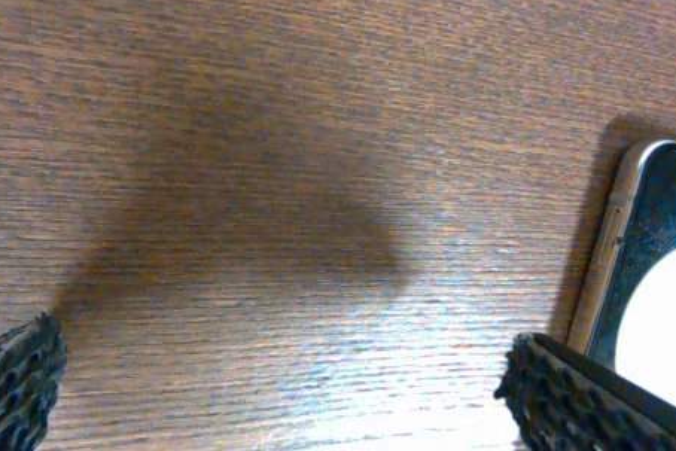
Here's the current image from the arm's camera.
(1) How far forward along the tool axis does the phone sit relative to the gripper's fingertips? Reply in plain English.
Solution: The phone is 3.1 cm ahead.
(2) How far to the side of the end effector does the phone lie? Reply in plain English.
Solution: About 10.4 cm to the right.
